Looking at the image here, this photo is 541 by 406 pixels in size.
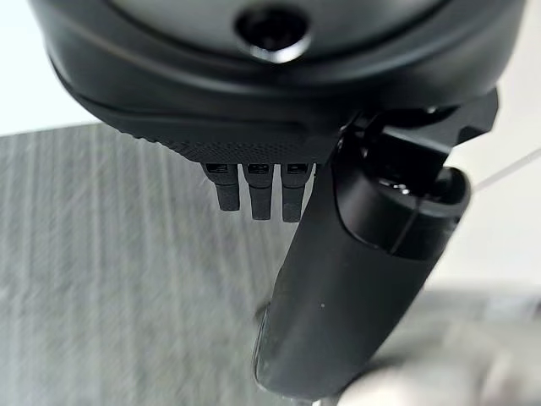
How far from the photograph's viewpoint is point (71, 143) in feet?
2.26

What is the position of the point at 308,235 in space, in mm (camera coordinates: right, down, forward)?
(7, 6, 75)

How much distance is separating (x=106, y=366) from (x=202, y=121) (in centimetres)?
68.8

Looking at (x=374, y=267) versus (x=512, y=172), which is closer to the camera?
(x=374, y=267)

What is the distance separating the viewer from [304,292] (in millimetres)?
81

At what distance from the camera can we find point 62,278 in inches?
22.99

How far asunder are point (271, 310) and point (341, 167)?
0.06m

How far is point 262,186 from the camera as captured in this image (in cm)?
12.8

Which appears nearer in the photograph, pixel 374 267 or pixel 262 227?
pixel 374 267

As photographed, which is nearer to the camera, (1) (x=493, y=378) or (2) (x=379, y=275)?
(2) (x=379, y=275)

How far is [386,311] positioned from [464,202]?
0.118ft

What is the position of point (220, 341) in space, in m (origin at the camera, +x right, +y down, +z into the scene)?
(-0.139, 0.285, 0.572)

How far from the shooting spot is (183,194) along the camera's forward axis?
0.67 meters

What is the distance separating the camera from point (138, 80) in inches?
2.03

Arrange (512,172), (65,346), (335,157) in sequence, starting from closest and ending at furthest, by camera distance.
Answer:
(335,157)
(512,172)
(65,346)

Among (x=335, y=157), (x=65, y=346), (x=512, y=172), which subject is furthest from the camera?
(x=65, y=346)

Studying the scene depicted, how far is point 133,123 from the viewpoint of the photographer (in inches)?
2.46

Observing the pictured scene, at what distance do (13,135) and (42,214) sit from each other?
0.26 metres

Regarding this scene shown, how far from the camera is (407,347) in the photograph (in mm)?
119

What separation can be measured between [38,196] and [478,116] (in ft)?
2.87

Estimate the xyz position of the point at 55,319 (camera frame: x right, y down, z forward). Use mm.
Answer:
(-498, 232, 558)

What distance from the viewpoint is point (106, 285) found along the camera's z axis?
0.59 m

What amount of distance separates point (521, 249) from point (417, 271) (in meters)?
0.47
